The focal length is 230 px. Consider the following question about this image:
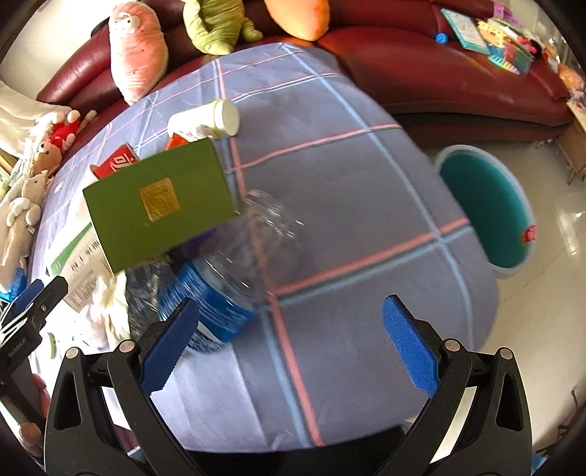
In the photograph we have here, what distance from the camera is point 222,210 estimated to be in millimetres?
142

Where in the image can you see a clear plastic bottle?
(234, 271)

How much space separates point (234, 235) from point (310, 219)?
83 mm

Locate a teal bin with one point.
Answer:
(486,216)

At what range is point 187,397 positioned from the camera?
0.15m

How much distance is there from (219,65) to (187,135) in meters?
0.33

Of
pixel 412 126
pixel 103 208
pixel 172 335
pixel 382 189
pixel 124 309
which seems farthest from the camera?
pixel 412 126

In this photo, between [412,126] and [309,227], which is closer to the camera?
[309,227]

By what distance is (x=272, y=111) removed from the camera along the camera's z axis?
0.28m

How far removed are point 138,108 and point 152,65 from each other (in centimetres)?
38.6

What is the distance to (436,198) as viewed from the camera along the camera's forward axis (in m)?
0.19

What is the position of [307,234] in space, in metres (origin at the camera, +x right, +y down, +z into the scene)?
(0.016, -0.002, 0.200)

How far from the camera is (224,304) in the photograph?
134mm

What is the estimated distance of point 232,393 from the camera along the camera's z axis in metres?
0.15

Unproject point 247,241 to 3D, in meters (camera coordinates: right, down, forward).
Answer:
(-0.027, 0.003, 0.143)

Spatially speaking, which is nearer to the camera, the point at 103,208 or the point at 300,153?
the point at 103,208

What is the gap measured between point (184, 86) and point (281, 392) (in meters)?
0.58

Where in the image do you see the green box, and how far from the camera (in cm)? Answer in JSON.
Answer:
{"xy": [160, 204], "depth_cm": 12.1}

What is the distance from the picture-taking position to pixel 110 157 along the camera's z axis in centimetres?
23.0

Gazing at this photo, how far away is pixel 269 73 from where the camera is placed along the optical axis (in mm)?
338
